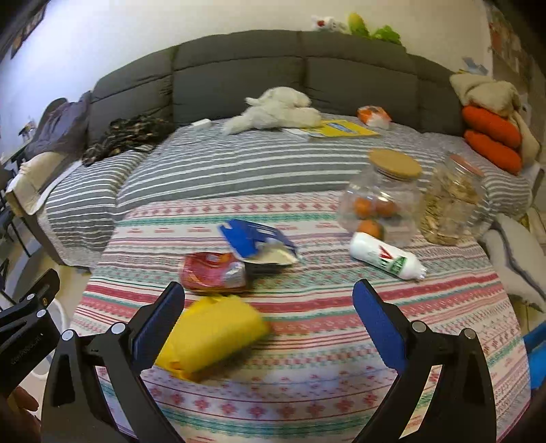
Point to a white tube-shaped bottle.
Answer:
[386,257]

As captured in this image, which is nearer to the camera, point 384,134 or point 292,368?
point 292,368

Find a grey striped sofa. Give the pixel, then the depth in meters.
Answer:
(212, 164), 0.427 meters

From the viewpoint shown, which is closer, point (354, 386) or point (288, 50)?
point (354, 386)

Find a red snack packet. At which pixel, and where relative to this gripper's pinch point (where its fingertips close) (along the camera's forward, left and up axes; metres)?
[213,273], offset (0.111, 0.067, -0.020)

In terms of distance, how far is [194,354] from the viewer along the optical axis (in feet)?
0.470

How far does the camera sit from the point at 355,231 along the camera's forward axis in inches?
12.13

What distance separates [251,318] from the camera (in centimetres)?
17.3

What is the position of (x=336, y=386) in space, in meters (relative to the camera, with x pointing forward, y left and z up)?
(0.157, -0.069, -0.162)

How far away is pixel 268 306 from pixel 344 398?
0.469 feet

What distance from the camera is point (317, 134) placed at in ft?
1.559

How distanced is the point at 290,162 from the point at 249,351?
343mm

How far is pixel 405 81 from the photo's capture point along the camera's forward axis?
649 mm

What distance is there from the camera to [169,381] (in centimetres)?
16.5

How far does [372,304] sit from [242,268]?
0.164 meters

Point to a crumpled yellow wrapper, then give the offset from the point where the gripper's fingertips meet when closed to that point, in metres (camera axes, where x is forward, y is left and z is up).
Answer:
(215, 337), offset (0.027, 0.046, -0.059)

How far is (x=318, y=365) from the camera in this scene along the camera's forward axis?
180 mm

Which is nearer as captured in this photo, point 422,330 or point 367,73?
point 422,330

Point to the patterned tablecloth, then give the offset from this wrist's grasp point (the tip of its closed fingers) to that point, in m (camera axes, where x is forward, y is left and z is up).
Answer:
(307, 392), offset (0.029, -0.038, -0.130)

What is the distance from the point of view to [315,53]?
66.7 centimetres

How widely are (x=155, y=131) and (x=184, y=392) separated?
0.803m

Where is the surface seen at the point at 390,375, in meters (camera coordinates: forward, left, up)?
(0.154, -0.131, -0.160)
